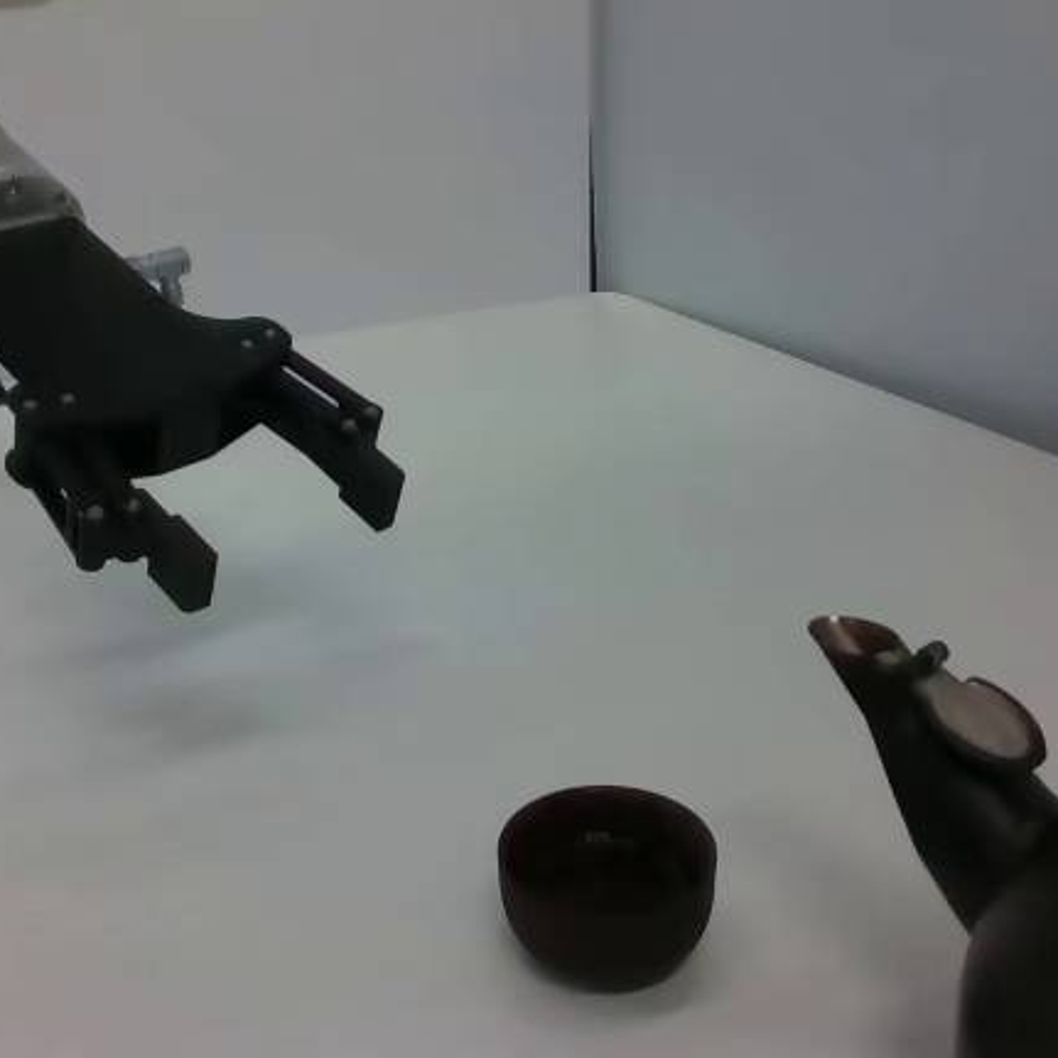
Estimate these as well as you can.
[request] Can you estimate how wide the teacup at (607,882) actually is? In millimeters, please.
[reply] About 48 mm across.
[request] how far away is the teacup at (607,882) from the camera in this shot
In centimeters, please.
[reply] Looks like 36.4 cm.
